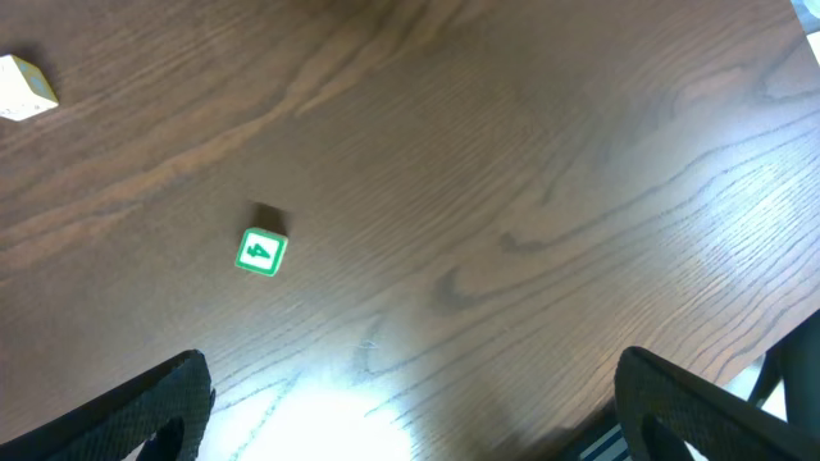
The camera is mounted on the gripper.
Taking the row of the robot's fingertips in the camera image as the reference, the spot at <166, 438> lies below it.
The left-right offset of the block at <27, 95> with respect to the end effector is 25.7 cm to the left.
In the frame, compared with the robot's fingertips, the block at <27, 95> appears higher.
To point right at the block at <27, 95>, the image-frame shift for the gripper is up.
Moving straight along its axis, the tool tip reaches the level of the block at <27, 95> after 21.7 cm.
